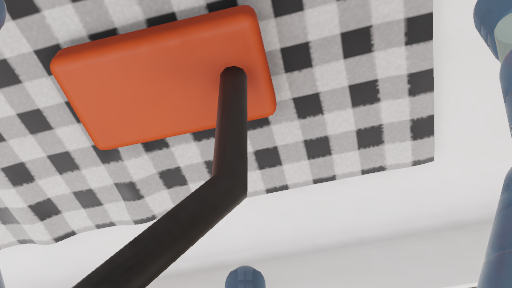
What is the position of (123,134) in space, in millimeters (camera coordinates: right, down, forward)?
(-62, -4, 190)

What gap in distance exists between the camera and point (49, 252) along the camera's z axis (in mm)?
276

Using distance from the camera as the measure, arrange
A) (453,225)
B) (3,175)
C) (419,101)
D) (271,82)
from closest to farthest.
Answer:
(271,82) → (419,101) → (3,175) → (453,225)

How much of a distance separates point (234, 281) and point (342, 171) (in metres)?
0.092

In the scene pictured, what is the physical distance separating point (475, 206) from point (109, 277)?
237 millimetres

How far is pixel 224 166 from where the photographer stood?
11.9 centimetres

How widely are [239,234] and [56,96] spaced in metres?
0.139

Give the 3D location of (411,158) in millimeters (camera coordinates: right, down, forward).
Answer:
(85, 8, 225)

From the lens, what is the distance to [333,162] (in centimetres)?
22.7

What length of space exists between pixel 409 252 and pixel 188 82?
0.175 metres

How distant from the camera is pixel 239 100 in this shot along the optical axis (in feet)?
0.492

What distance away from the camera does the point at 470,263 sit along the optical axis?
24.0cm

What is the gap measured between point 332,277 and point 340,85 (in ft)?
0.409

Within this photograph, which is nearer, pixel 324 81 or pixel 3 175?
pixel 324 81

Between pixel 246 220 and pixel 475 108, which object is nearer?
pixel 475 108

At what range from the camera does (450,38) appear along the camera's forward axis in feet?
0.621

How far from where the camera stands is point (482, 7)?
107 millimetres

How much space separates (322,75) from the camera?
7.68 inches

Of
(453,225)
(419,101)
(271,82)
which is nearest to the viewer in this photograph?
(271,82)

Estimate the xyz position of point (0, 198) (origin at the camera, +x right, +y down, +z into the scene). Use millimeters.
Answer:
(-149, 32, 238)

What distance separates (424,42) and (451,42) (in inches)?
0.65

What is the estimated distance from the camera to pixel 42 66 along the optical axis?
0.189 meters

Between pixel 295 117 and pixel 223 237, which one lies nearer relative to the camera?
pixel 295 117
